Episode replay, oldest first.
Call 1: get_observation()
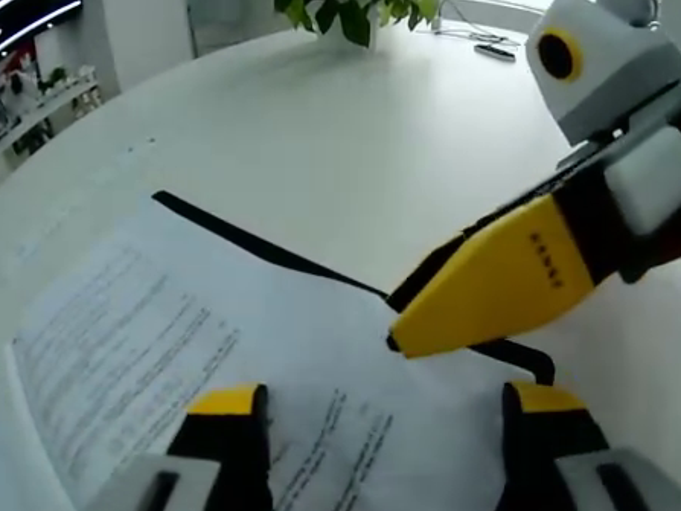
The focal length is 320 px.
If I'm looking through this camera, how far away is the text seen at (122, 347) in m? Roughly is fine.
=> 0.14 meters.
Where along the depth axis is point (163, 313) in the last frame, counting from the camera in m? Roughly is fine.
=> 0.16 meters.
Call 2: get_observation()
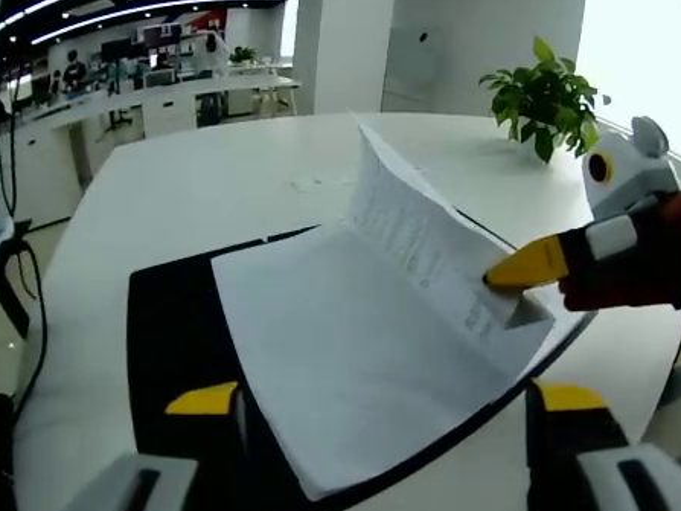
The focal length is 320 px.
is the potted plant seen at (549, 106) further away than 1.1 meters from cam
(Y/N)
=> N.
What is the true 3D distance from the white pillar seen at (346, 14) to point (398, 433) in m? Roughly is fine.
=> 3.00 meters.
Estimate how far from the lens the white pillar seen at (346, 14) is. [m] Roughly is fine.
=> 2.23 meters.
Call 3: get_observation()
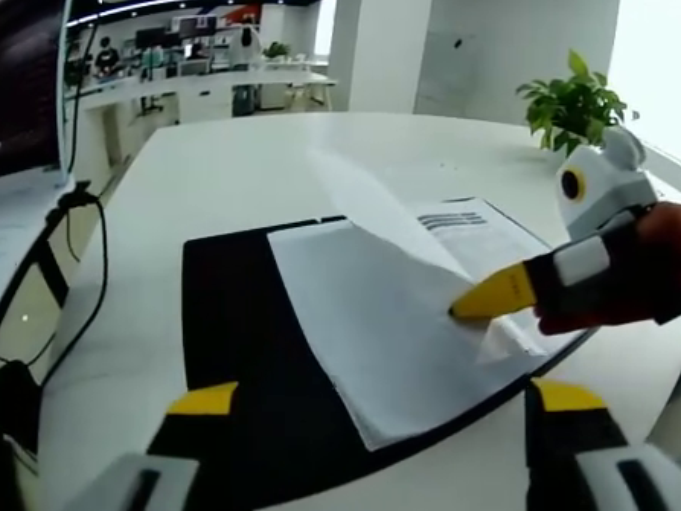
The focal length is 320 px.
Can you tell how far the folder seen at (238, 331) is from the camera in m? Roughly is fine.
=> 0.27 meters.
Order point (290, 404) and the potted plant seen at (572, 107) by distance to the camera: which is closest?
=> Point (290, 404).
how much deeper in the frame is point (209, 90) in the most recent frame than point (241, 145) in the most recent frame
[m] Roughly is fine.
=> 1.23 meters.
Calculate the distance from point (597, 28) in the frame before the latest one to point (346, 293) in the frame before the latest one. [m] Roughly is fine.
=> 2.72 meters.
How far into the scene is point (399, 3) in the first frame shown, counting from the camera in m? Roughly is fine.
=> 0.51 meters.
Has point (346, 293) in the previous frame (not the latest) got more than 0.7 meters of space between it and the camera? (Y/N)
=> N.
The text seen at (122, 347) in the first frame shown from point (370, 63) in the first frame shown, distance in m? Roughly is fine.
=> 0.56 meters.
